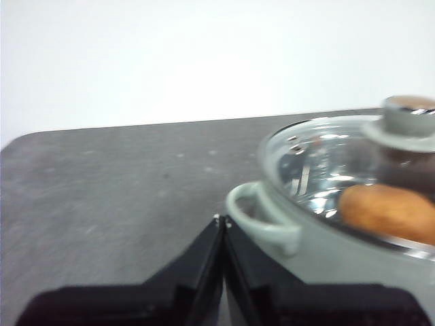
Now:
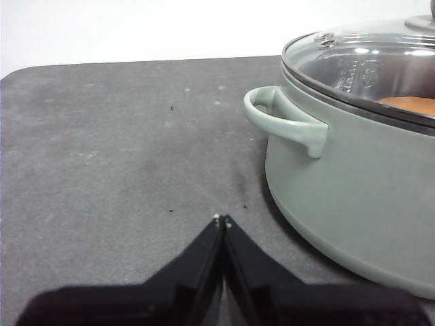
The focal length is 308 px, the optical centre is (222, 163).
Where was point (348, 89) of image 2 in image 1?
[323, 171]
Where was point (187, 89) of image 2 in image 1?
[181, 155]
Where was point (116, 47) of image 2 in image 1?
[114, 113]
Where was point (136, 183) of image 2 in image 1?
[131, 260]
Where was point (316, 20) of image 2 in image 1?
[297, 86]
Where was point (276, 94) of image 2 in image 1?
[256, 190]
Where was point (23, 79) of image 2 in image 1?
[25, 147]
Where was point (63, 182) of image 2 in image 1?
[63, 261]
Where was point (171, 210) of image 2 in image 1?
hidden
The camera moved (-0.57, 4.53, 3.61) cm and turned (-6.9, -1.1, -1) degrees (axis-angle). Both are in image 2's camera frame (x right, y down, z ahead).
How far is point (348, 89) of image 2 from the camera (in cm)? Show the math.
Same point in image 1: (323, 171)
Lens distortion: small
With the camera's turn undone = (323, 171) rotated by (6.9, 1.1, 1) degrees = (330, 136)
Parallax in y = 136 - 89 = 47 px
Pixels from centre = 136 - 163 = -27 px
Depth = (focal length × move down - pixels from centre × move ahead) / parallax = (308 × 4.53 - (-27) × 3.61) / 47 = (1395.24 - (-97.47)) / 47 = 1492.71 / 47 = 31.8 cm
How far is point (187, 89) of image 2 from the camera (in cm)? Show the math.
Same point in image 1: (181, 155)
Lens distortion: small
With the camera's turn undone = (181, 155) rotated by (6.9, 1.1, 1) degrees = (187, 117)
Parallax in y = 117 - 89 = 28 px
Pixels from centre = 117 - 163 = -46 px
Depth = (focal length × move down - pixels from centre × move ahead) / parallax = (308 × 4.53 - (-46) × 3.61) / 28 = (1395.24 - (-166.06)) / 28 = 1561.3 / 28 = 55.8 cm
